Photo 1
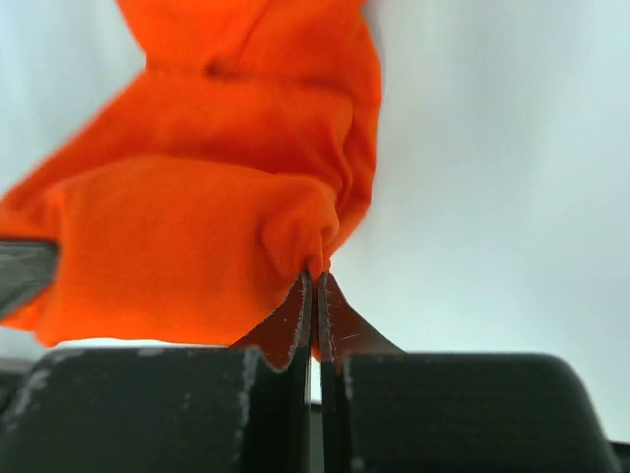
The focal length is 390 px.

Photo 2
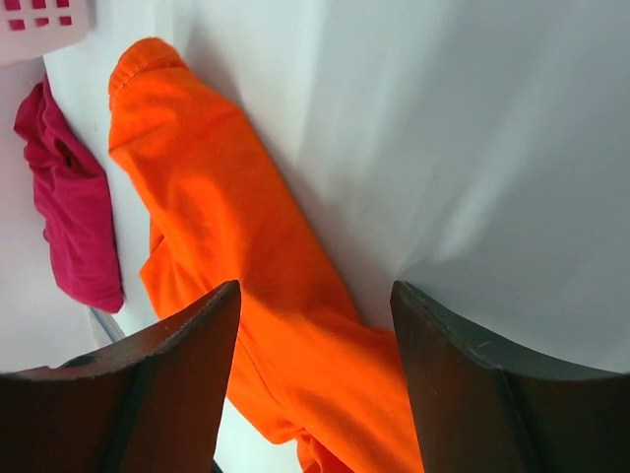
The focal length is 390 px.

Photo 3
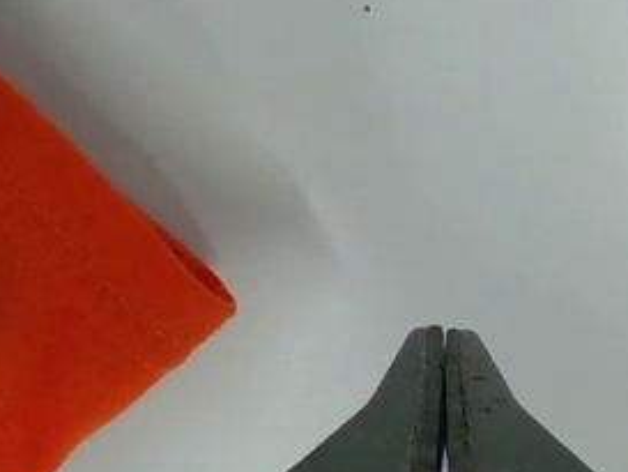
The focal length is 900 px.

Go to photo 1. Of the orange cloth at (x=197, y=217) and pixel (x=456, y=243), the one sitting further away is pixel (x=456, y=243).
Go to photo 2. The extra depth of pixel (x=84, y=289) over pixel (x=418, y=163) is 0.282 meters.
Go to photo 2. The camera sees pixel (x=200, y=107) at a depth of 0.171 meters.
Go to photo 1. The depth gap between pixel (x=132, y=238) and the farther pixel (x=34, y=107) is 0.163 meters.
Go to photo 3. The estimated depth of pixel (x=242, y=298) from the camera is 0.185 meters.
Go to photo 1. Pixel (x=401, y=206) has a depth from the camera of 0.254 meters.
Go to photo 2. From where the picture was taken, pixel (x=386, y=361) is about 0.146 meters away.
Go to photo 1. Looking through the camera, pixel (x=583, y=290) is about 0.235 meters away.
